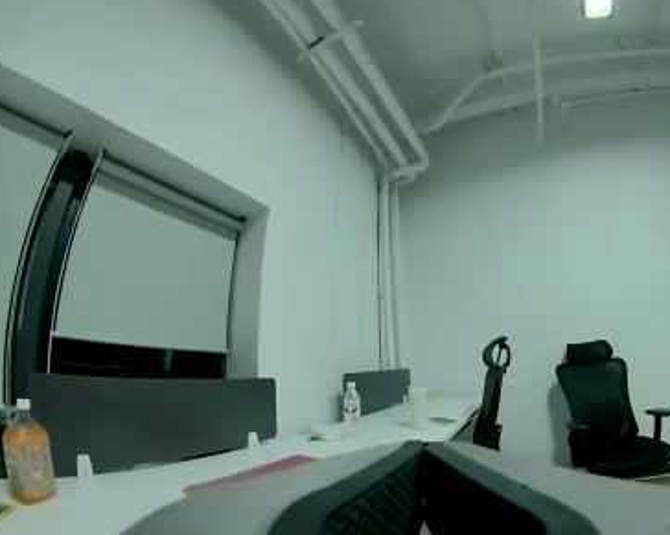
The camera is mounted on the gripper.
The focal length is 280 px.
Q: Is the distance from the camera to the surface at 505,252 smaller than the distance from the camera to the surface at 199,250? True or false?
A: false
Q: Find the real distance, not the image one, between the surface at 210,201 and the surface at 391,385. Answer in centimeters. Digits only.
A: 146
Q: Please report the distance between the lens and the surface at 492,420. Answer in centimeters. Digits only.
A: 95
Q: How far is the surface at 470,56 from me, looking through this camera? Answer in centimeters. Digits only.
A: 199
